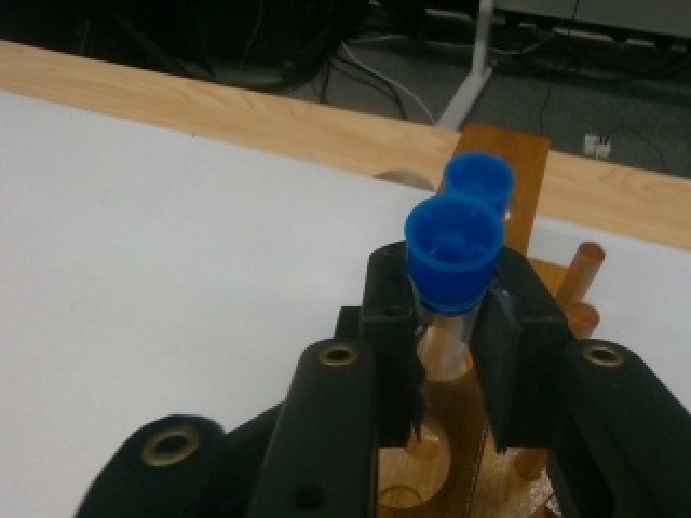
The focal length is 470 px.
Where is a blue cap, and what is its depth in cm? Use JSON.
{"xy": [478, 178], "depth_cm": 9.7}
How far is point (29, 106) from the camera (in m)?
0.36
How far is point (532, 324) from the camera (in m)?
0.07
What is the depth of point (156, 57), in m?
1.37
